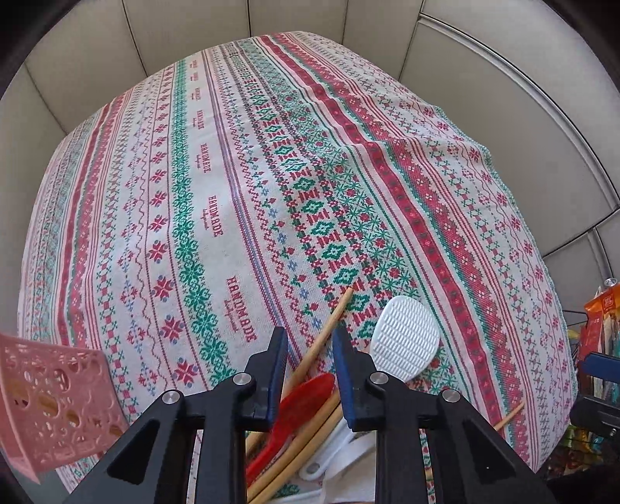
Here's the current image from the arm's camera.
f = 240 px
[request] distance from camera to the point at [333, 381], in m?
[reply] 0.126
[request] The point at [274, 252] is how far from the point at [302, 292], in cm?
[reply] 3.1
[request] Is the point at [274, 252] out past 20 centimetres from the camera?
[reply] Nope.
